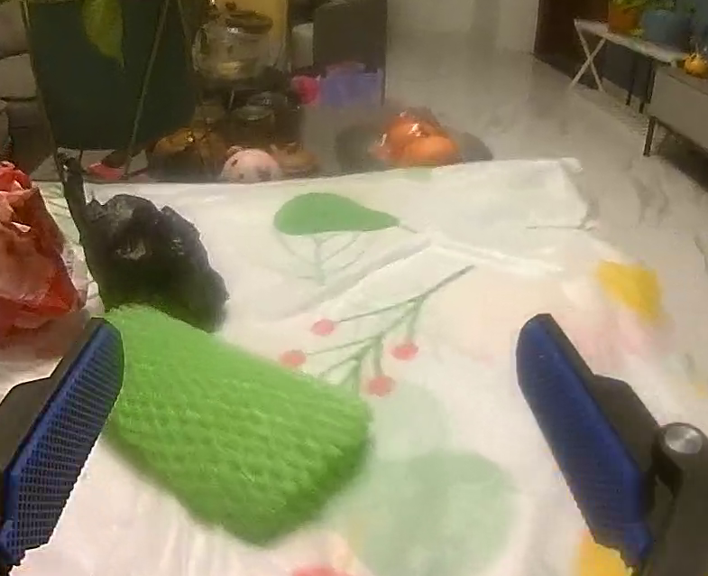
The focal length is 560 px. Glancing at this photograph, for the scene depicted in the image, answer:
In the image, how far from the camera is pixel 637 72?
7.961ft

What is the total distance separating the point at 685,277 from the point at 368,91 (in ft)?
3.36

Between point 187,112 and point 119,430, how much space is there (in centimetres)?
40.5

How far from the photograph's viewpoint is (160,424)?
190mm

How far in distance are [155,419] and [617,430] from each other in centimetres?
16.1

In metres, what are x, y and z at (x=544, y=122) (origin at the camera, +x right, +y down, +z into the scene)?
(0.866, -0.714, 2.328)

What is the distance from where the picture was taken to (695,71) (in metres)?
1.71

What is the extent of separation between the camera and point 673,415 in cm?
21.1

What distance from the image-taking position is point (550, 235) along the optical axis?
0.33 meters

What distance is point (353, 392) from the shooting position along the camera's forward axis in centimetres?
22.5

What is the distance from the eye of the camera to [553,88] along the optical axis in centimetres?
284.9

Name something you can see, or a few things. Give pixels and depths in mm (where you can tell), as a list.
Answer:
- black bag (151,259): 240 mm
- red crumpled wrapper (6,264): 227 mm
- green foam net (232,431)
- potted plant (87,24): 348 mm

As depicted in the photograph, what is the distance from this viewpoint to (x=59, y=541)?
16.4cm

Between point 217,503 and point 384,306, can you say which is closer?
point 217,503

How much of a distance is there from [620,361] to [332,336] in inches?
5.30

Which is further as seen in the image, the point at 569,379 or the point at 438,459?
the point at 438,459

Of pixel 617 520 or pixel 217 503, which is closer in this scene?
pixel 617 520

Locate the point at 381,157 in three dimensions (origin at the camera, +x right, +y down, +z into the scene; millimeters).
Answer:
(37, -175, 740)
